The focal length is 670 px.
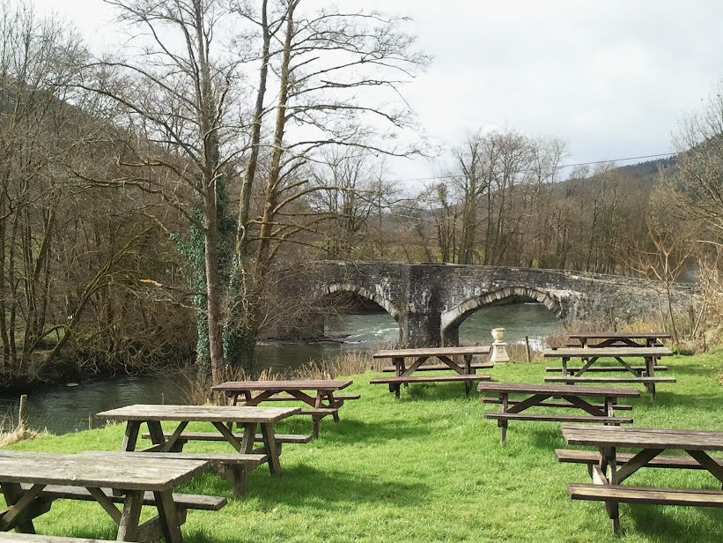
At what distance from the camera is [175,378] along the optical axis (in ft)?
58.5

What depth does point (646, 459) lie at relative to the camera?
4.11 meters

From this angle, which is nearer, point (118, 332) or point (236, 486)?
point (236, 486)

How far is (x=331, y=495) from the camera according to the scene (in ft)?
15.6

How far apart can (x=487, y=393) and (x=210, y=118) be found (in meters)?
6.56

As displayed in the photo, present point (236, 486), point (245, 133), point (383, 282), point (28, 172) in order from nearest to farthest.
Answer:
1. point (236, 486)
2. point (245, 133)
3. point (28, 172)
4. point (383, 282)

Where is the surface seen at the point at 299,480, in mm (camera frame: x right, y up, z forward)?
(-474, -1606, 5097)

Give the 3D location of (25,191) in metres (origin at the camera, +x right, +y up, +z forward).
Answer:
(-8.11, 1.92, 15.80)

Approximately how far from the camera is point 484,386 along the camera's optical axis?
21.1 ft

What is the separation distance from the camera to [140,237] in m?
17.4

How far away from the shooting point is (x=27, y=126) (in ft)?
52.4

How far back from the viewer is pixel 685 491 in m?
3.82

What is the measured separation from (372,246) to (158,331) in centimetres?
1505

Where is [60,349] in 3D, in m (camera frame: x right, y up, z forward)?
(-8.06, -2.08, 17.55)

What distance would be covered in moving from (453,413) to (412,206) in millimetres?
7430

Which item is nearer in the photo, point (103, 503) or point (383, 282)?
point (103, 503)

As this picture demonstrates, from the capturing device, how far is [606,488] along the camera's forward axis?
3888 millimetres

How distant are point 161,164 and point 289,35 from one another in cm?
487

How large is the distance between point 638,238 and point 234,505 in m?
31.2

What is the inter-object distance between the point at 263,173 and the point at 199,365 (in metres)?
5.88

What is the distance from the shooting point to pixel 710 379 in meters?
9.45

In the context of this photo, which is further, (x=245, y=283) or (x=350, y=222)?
(x=350, y=222)

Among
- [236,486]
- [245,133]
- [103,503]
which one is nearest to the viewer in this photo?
[103,503]
